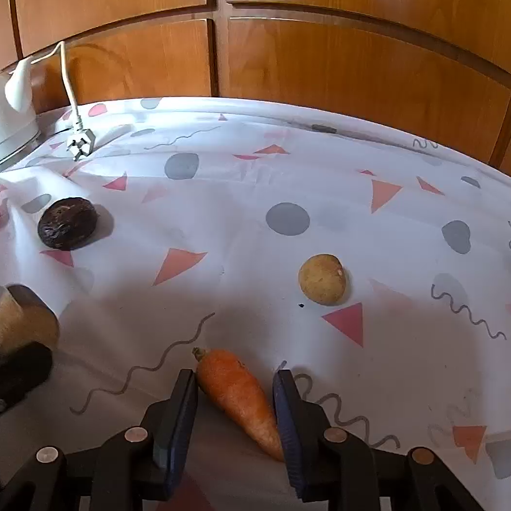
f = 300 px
- Toward which side of the frame must the small potato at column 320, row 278 be moved to get to the dark brown fruit at column 69, row 221? Say left or right.
- left
- Is the dark brown fruit at column 69, row 221 at a larger or smaller distance from the camera than the carrot? Say farther or closer.
- farther
- Would a person carrying the carrot over to the dark brown fruit at column 69, row 221 have to move it toward the right or the left side of the photo?
- left
- Is the width of the small potato greater than 1cm?
- yes
- To be placed on the carrot, does the dark brown fruit at column 69, row 221 have to go down or up in the frame?
- down
- In the image, should the small potato move up or down to reach the carrot?
- down
